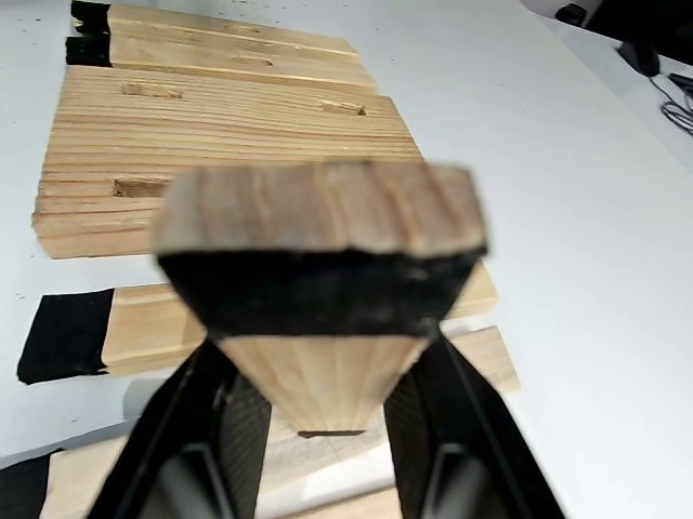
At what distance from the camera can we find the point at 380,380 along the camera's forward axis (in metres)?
0.06

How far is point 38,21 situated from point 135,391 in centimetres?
30.6

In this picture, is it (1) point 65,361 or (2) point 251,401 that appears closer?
(2) point 251,401

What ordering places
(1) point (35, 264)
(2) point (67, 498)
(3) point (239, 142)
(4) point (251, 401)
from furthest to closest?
(3) point (239, 142) > (1) point (35, 264) > (2) point (67, 498) > (4) point (251, 401)

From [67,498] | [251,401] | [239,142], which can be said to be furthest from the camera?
[239,142]

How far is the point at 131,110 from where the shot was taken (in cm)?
19.1

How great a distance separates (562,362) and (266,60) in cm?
30.1

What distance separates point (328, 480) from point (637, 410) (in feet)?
0.64

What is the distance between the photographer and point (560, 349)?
0.670 feet

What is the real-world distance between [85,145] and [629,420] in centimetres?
33.8

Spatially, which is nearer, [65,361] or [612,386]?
[65,361]

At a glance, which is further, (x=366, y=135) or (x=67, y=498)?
(x=366, y=135)

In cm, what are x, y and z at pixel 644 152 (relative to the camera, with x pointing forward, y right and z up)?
(37.4, 35.0, 14.4)

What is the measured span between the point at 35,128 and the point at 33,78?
0.171ft

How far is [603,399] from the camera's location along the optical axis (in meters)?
0.19

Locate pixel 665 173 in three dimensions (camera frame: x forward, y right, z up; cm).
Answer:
(36.1, 36.2, 11.6)

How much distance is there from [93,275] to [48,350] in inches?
1.53

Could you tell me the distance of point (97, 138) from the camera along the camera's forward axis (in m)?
0.17

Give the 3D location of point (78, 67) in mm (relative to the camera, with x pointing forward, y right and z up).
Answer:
(207, -167, 135)

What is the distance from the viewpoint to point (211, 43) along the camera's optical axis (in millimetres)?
256

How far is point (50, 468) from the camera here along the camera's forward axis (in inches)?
4.50

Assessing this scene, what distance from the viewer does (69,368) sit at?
13.2 centimetres

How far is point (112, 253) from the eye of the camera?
162 mm
